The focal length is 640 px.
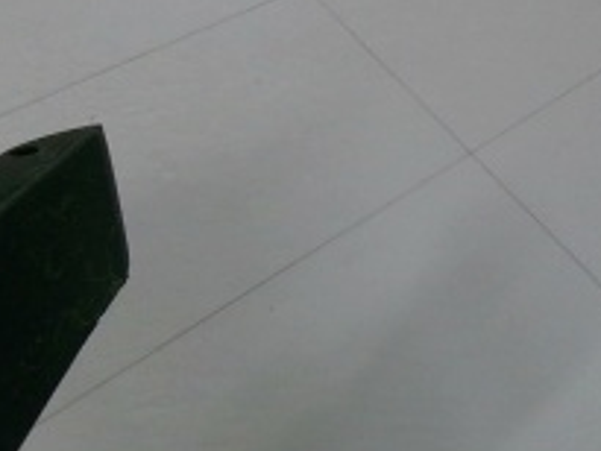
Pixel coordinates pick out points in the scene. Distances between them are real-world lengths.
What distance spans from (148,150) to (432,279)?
93mm

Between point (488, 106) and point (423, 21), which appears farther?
point (423, 21)

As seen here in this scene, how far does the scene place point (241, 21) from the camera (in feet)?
0.741

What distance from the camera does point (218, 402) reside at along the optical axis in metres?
0.160

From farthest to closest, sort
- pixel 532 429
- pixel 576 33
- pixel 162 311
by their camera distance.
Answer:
pixel 576 33
pixel 162 311
pixel 532 429

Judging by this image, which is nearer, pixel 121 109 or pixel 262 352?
pixel 262 352

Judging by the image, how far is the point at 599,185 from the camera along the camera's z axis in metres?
0.187

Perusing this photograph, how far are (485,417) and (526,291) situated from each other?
0.037m

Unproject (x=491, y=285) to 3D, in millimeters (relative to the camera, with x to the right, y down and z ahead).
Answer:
(53, 17, 172)

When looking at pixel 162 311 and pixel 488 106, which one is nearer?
pixel 162 311

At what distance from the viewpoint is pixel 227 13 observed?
22.8 cm

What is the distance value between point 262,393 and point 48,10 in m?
0.154

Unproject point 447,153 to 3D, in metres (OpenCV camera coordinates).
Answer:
(0.046, -0.022, 0.194)

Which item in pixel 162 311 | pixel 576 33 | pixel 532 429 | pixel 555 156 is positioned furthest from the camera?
pixel 576 33

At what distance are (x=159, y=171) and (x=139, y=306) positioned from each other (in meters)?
0.043

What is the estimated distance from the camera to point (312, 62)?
0.215m

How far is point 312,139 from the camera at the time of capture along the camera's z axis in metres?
0.199

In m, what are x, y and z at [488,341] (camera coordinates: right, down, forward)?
(0.050, 0.031, 0.164)

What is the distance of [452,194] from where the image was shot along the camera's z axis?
18.7 cm

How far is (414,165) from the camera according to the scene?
193 mm

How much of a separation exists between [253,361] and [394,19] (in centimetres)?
13.2

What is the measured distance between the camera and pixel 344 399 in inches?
6.24
